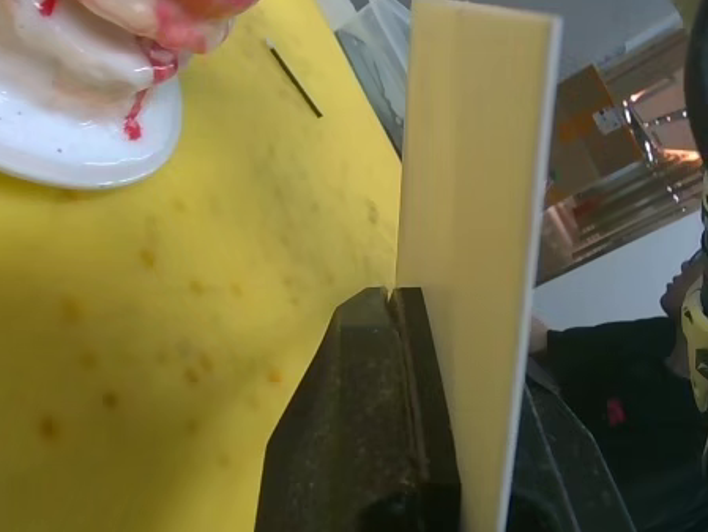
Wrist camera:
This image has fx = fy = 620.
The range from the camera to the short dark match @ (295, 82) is 32.0 centimeters.
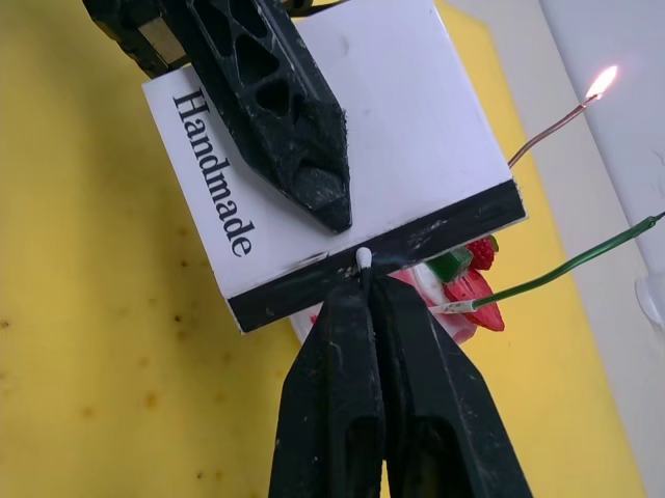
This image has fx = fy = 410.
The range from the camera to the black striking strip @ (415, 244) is 11.5 centimeters.
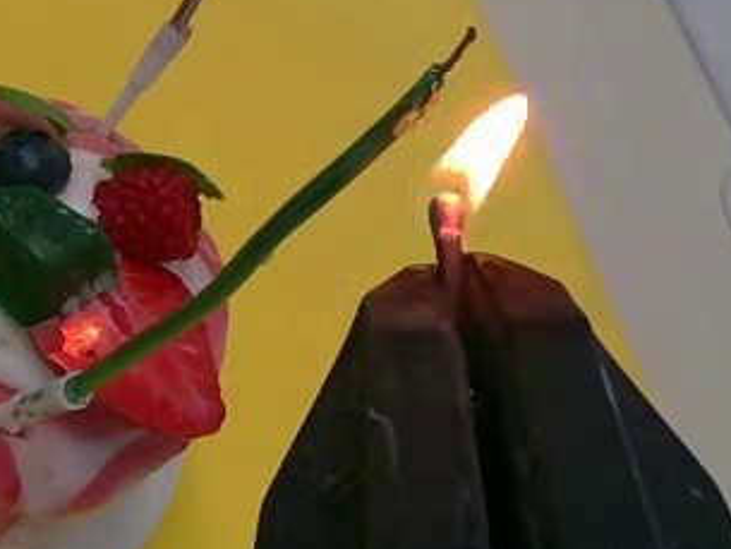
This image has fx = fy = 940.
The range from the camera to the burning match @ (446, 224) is 10.8 centimeters.
